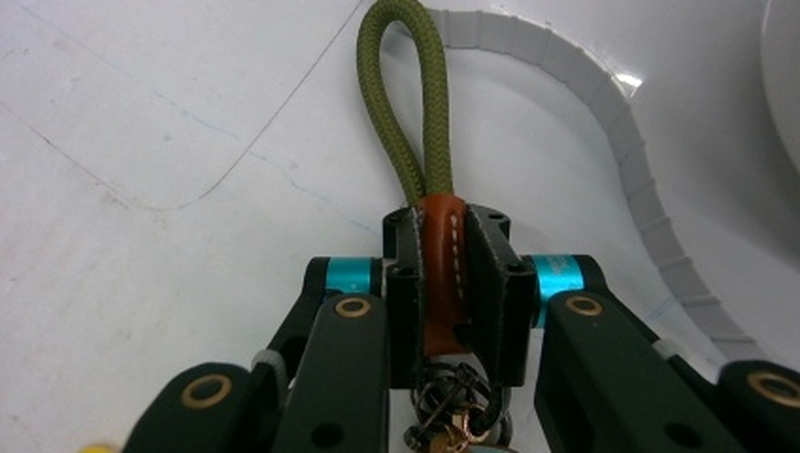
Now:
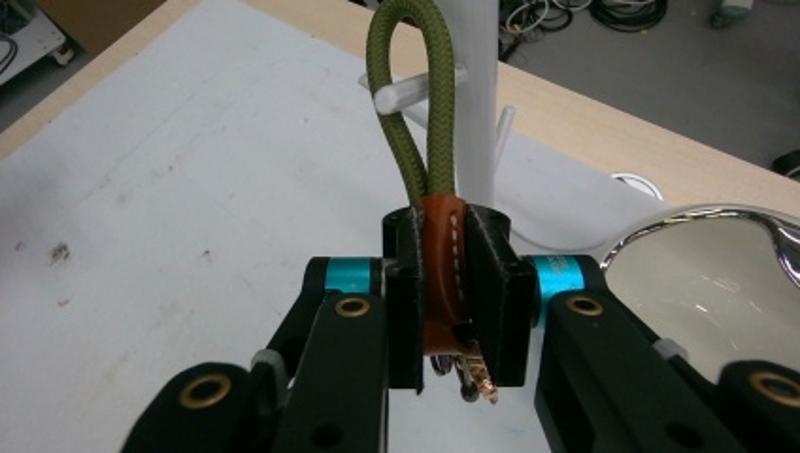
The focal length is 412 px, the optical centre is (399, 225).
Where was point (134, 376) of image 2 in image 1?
out of view
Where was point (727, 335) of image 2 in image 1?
out of view
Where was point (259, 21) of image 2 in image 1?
out of view
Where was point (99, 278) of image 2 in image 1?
out of view
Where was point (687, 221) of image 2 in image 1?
out of view
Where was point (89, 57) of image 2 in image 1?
out of view
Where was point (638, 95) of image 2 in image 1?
out of view
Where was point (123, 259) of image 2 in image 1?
out of view
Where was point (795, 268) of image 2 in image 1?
out of view
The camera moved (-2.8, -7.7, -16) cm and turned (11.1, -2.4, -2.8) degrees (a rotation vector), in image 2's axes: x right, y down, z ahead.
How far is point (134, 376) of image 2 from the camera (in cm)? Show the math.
Match in image 1: out of view, so can't triangulate
Estimated depth: about 31.8 cm
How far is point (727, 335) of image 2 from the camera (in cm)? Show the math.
Match in image 1: out of view, so can't triangulate
Estimated depth: about 23.6 cm
